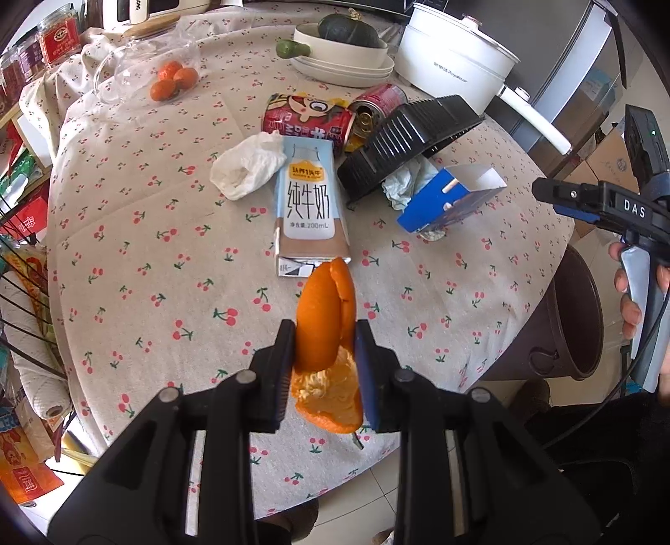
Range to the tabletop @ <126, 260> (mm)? 166 millimeters.
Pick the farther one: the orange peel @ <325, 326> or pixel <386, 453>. Pixel <386, 453> is the more distant one.
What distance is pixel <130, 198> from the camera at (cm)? Estimated at 18.9 centimeters.
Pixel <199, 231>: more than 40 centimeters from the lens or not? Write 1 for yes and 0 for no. 0
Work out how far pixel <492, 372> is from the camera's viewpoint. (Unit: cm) 42.7 centimeters, roughly.
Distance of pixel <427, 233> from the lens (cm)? Close to 22.2 centimeters.
